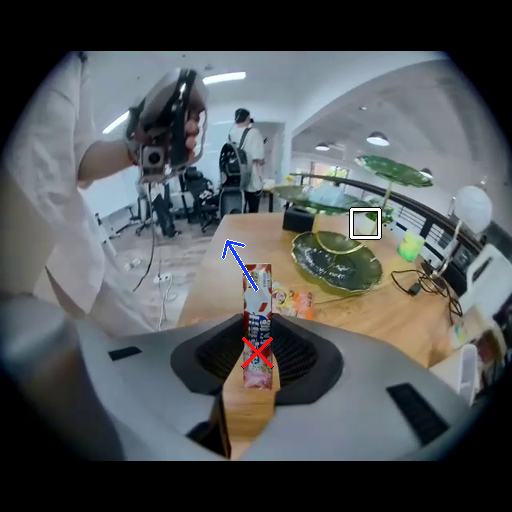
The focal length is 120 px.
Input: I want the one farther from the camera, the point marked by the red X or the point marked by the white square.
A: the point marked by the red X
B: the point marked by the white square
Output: B: the point marked by the white square
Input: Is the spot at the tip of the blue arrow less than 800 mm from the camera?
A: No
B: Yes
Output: B: Yes
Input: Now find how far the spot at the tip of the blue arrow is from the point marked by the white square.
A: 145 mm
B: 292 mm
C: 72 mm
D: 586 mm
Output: D: 586 mm
